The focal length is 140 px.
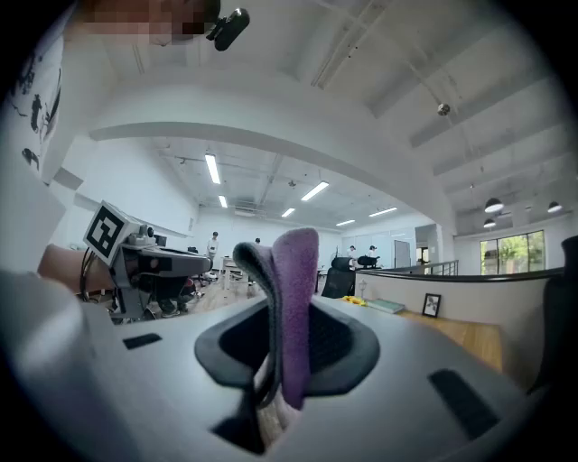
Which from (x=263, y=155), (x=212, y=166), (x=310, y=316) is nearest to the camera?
(x=310, y=316)

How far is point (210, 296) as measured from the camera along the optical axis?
2.680 meters

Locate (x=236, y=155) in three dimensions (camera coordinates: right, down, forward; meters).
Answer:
(-1.279, -1.761, 2.936)

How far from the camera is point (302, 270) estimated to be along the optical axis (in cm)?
8.8

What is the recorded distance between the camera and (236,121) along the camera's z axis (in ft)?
3.328

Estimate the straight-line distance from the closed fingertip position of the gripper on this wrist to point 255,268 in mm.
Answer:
36

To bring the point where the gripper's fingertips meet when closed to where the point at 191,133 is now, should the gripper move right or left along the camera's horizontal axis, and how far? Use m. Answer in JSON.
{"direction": "left", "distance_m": 0.952}

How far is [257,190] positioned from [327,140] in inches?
146.17

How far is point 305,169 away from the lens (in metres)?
3.571

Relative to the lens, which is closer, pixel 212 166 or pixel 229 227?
pixel 212 166

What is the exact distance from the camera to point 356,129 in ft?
5.145

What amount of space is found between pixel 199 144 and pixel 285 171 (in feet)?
7.613

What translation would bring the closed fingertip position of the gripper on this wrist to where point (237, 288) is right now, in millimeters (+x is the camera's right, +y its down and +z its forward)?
(-1517, 1735, 3613)

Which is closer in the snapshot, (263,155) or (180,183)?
(263,155)

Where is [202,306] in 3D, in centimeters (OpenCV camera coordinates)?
(-163.0, 147.5, 210.7)

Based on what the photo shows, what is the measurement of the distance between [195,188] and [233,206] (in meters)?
1.689

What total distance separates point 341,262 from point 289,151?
1.410m

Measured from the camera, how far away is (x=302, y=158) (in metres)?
1.364

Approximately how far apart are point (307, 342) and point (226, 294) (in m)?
3.698

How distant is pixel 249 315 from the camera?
6.6 cm

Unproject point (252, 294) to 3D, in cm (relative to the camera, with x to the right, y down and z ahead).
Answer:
(-96.7, 174.9, 331.2)

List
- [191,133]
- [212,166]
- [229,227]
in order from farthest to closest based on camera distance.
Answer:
1. [229,227]
2. [212,166]
3. [191,133]

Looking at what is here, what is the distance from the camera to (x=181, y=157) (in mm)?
2691

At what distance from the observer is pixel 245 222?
561.7 cm

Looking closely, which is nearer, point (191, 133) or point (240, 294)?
point (191, 133)

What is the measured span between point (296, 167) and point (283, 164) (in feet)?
1.255

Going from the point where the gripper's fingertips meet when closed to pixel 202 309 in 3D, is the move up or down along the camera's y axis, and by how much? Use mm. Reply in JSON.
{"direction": "down", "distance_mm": 1408}
